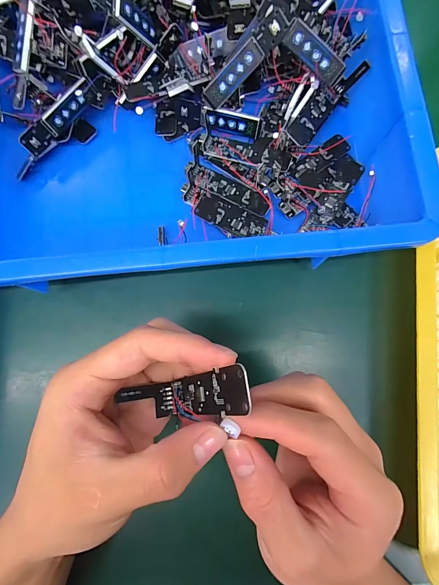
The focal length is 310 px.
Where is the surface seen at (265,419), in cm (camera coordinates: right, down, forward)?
(1.9, 5.4, 13.0)

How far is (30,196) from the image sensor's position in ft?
0.914

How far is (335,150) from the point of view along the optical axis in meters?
0.267

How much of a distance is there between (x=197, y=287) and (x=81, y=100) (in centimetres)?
19.0

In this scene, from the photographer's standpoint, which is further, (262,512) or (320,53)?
(320,53)

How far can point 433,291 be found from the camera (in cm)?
22.7

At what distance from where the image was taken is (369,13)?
0.235 meters

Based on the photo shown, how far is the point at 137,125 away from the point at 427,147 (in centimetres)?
23.2

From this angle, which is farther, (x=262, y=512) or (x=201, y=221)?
(x=201, y=221)

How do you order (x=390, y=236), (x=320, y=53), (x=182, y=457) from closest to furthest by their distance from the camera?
(x=182, y=457) → (x=390, y=236) → (x=320, y=53)

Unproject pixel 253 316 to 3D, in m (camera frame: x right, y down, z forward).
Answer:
(0.029, 0.021, 0.266)

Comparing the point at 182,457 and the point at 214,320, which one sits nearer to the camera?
the point at 182,457

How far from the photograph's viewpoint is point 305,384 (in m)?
0.150

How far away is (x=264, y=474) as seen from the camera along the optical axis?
129mm

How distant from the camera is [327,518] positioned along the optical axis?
137mm

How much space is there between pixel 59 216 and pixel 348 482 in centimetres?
28.5

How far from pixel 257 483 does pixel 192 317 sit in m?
0.151

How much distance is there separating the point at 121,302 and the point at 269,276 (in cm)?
13.0

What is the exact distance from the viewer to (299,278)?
26.6 centimetres

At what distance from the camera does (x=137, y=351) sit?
5.49 inches

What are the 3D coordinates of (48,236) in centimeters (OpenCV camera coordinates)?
(-15.0, -5.0, 27.1)

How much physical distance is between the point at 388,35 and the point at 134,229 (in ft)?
0.776

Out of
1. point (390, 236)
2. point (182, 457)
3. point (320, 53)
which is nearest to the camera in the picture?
point (182, 457)
